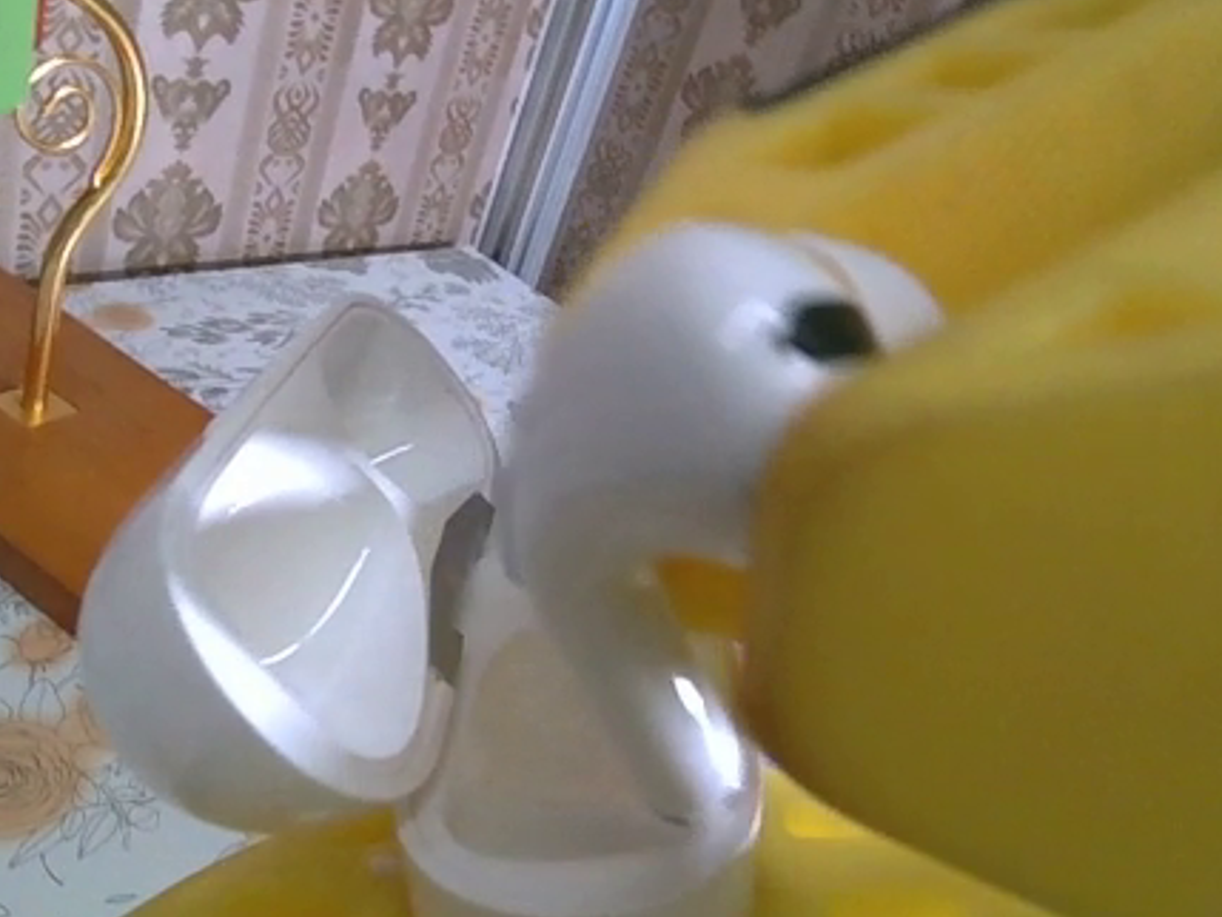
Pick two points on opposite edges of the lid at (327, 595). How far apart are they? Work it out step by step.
Physical size ≈ 2.2 cm
Edges: (180, 467), (451, 703)
Apparent size = √((451 − 180)² + (703 − 467)²) = 359 px
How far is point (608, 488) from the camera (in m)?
0.047
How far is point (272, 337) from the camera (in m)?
0.598
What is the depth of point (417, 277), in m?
0.731
